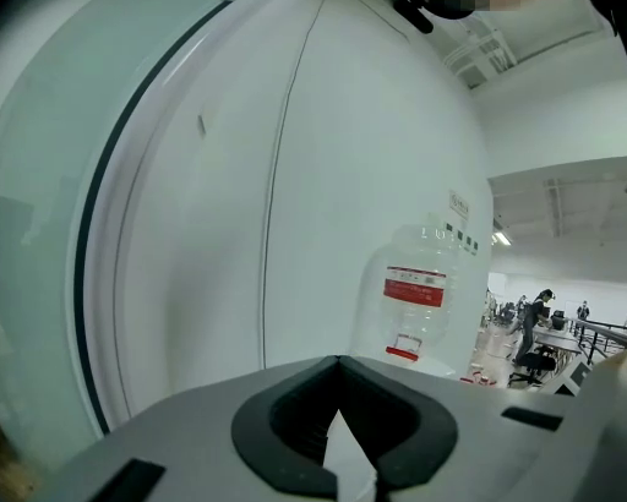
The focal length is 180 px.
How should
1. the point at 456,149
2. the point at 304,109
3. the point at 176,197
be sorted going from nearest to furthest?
the point at 176,197, the point at 304,109, the point at 456,149

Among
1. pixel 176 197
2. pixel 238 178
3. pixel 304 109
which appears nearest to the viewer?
pixel 176 197

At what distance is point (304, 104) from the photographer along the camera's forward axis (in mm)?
588

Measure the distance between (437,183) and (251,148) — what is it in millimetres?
907

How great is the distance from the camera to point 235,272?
493mm

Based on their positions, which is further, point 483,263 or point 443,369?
point 483,263

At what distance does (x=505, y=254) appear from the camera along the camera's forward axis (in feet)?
10.340

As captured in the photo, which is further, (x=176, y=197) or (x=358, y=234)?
(x=358, y=234)

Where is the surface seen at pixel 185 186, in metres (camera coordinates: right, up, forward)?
(-0.346, 0.176, 0.450)

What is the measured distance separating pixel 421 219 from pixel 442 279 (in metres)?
0.427

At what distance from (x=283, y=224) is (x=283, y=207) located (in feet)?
0.170

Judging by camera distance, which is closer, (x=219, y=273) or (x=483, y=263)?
(x=219, y=273)

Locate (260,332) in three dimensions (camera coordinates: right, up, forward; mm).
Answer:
(-160, -235, 507)

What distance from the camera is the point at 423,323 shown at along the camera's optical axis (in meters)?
0.521

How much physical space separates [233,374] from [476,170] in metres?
1.922

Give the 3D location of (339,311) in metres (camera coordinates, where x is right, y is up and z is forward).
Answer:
(0.087, -0.207, 0.602)

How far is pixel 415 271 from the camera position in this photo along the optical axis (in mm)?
476

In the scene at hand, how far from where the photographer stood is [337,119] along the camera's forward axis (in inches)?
24.92

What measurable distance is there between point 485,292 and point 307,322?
58.40 inches

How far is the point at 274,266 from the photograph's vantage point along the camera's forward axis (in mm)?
533

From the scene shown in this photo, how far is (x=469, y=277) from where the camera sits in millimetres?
959

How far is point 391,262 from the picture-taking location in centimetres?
58.7

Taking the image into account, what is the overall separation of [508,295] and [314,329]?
5.088m
